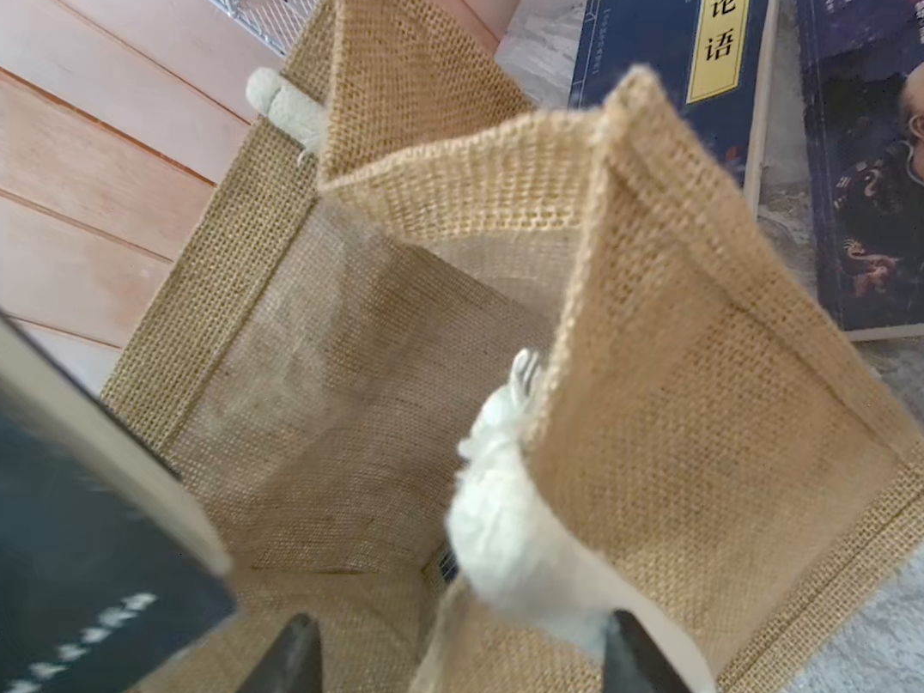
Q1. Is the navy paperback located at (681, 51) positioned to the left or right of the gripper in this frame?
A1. Right.

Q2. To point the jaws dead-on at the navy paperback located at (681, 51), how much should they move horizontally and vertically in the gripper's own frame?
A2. Right: 130 mm, up: 66 mm.

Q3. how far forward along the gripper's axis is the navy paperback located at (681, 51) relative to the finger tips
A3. 328 mm.

